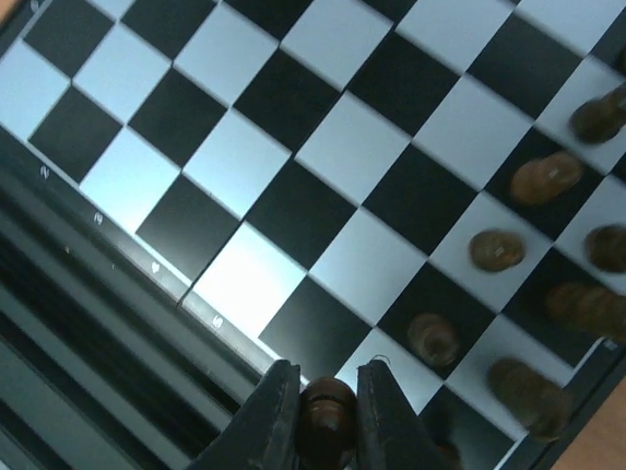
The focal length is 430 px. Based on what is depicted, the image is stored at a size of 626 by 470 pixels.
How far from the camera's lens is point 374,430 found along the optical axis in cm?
6.3

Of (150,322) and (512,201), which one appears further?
(150,322)

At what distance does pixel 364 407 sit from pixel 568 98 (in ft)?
0.463

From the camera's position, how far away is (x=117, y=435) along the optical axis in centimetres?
17.5

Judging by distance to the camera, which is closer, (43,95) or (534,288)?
(534,288)

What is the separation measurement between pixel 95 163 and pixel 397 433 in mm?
163

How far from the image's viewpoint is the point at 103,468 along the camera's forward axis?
0.574ft

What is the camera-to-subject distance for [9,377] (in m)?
0.183

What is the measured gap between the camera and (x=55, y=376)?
0.180m

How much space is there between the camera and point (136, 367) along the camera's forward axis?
0.175 meters

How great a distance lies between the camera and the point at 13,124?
0.183 metres

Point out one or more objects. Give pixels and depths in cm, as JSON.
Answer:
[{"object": "board", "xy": [337, 93], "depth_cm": 16.4}]

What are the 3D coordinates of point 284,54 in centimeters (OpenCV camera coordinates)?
(-1.1, -7.1, 16.8)

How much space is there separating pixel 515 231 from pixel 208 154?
0.391 feet

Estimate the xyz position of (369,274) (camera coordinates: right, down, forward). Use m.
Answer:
(0.021, 0.015, 0.158)

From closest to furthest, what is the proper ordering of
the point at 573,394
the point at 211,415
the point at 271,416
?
the point at 271,416, the point at 573,394, the point at 211,415

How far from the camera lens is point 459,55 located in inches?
6.24

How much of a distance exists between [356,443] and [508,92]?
134 mm
